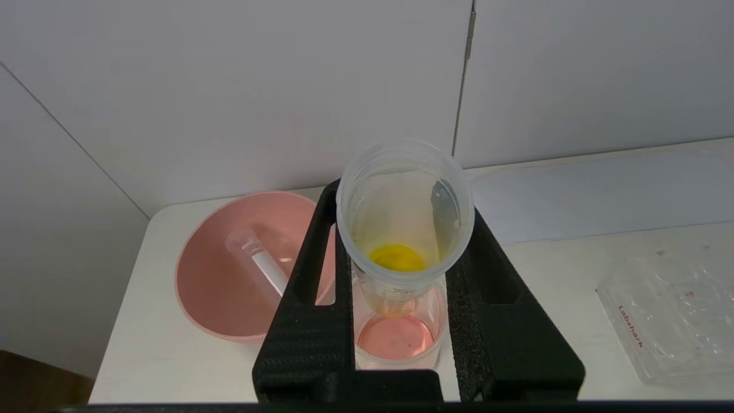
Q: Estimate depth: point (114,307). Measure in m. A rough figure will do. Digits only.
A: 0.65
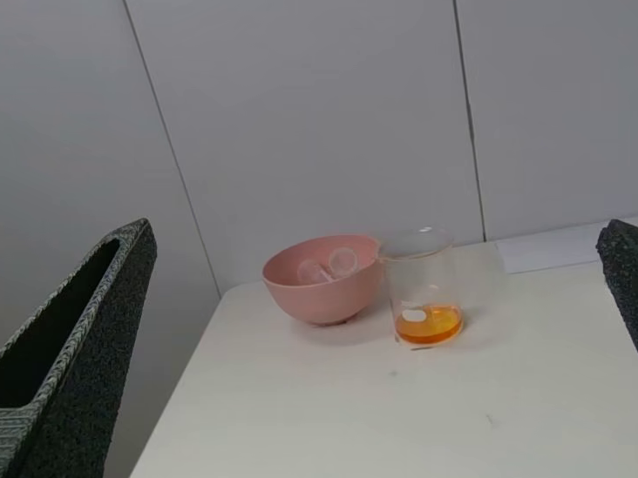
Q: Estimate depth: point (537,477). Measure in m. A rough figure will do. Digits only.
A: 0.40
